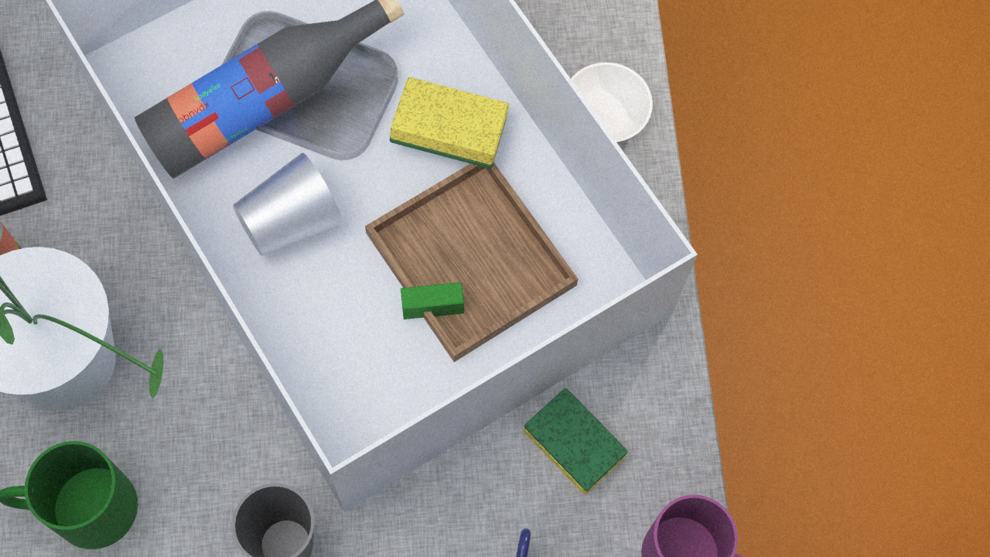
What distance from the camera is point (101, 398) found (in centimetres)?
149.6

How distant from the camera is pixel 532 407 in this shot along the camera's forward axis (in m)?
1.504

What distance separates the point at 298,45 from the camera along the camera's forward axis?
152.4cm

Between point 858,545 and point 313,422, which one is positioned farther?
point 858,545

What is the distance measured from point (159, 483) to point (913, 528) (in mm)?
1227

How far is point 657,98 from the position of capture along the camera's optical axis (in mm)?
1632

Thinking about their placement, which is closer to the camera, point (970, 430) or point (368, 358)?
point (368, 358)

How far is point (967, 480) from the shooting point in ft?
7.317

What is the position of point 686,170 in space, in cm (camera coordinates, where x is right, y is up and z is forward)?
(31.4, 17.7, 240.0)

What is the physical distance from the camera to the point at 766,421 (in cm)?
225.5

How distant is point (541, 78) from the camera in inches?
59.62

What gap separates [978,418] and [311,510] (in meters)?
1.297

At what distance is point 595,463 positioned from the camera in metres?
1.460

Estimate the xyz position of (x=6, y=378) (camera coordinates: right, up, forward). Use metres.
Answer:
(-0.456, -0.093, 1.364)

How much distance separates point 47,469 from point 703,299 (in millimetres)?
1205

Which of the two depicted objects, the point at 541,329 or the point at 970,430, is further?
the point at 970,430

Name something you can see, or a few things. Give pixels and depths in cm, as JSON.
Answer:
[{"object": "bowl", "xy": [616, 97], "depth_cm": 162.6}, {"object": "sponge", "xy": [575, 441], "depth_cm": 146.8}]

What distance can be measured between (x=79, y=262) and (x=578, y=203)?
1.723ft
